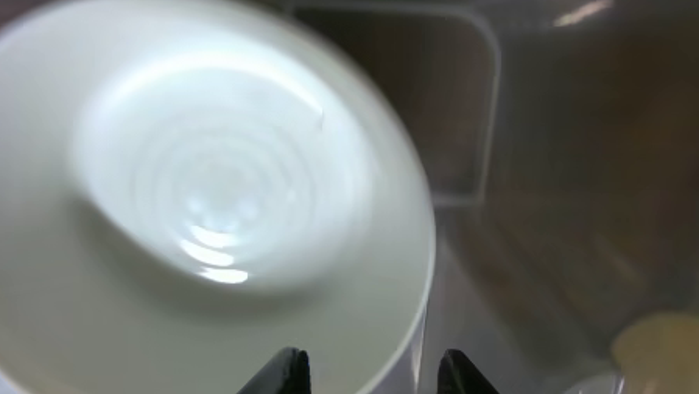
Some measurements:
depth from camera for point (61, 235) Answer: 154 mm
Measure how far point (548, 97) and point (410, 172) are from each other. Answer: 94 mm
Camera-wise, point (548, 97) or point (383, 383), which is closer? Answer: Point (548, 97)
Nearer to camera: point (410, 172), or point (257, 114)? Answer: Point (410, 172)
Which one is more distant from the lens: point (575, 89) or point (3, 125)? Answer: Point (575, 89)
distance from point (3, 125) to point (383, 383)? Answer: 171 mm
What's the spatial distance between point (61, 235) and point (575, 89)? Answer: 181 mm
